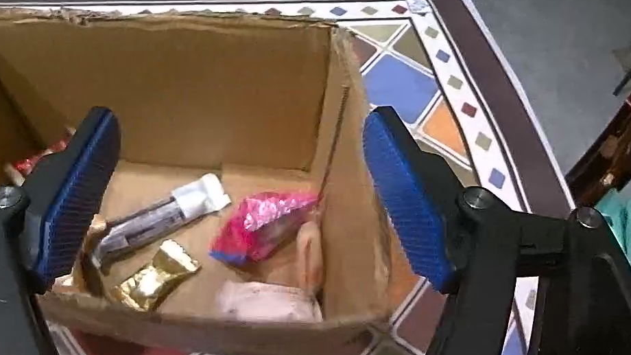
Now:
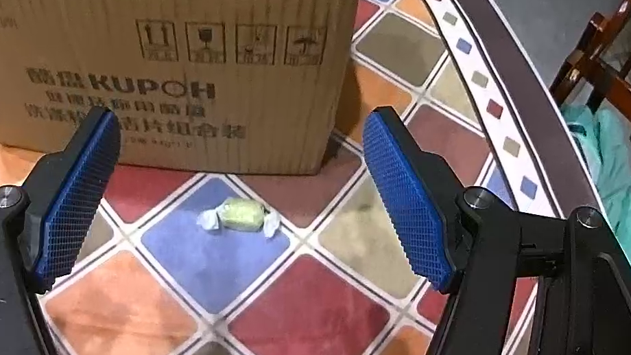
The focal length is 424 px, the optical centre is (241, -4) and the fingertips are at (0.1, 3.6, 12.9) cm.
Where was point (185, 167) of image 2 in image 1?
[180, 344]
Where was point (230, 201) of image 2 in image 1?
out of view
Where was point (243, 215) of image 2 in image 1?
out of view
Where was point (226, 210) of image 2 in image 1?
out of view
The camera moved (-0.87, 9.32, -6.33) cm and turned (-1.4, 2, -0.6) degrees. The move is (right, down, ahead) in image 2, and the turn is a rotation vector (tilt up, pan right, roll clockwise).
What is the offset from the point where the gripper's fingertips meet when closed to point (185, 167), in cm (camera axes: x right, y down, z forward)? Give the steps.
In image 1: (180, 344)
Lens distortion: too large to triangulate
Estimated depth ≈ 24.7 cm
Right of the camera ≈ -3.5 cm
Down from the camera ≈ 10.6 cm
Offset = (right, down, depth) - fingertips = (-3.5, 10.6, 24.7) - (0.1, 3.6, 12.9) = (-3.6, 7.0, 11.8) cm
Between the fingers? no
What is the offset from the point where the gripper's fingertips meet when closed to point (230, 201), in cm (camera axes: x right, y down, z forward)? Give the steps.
In image 1: out of view, so can't triangulate
Estimated depth ≈ 22.8 cm
Right of the camera ≈ -0.7 cm
Down from the camera ≈ 12.0 cm
Offset = (right, down, depth) - fingertips = (-0.7, 12.0, 22.8) - (0.1, 3.6, 12.9) = (-0.8, 8.4, 9.9) cm
Between the fingers? no
